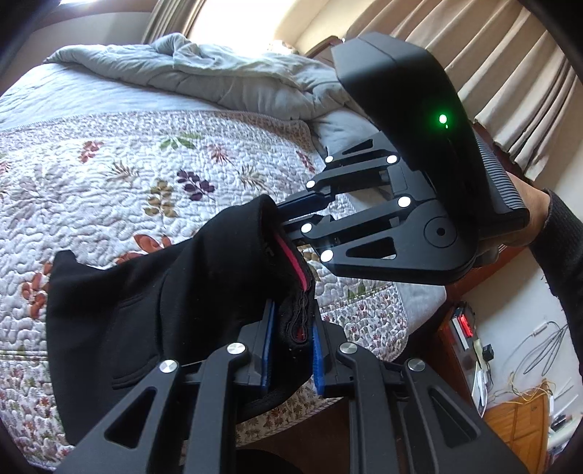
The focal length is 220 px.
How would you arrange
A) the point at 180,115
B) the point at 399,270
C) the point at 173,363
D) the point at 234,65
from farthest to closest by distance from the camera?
the point at 234,65 > the point at 180,115 > the point at 399,270 > the point at 173,363

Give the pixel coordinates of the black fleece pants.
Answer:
[146, 303]

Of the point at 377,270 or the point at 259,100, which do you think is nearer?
the point at 377,270

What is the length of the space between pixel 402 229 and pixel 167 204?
1.139ft

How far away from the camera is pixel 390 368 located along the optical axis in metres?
0.071

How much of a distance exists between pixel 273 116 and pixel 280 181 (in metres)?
0.303

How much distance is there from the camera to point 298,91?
0.654 metres

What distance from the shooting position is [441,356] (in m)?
0.569

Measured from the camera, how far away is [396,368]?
0.070 metres

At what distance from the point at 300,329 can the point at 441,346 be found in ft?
2.453

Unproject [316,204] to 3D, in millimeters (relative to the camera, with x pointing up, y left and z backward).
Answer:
(32, -18, -160)

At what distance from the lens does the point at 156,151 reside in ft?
1.269

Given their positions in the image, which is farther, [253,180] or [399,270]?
[253,180]

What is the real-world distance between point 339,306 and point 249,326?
12.47 inches

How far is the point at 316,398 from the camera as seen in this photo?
27.1 centimetres

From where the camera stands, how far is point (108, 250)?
9.03 inches

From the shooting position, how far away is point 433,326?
61.5 centimetres

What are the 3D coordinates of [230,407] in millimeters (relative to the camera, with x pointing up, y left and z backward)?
(-47, 18, -52)
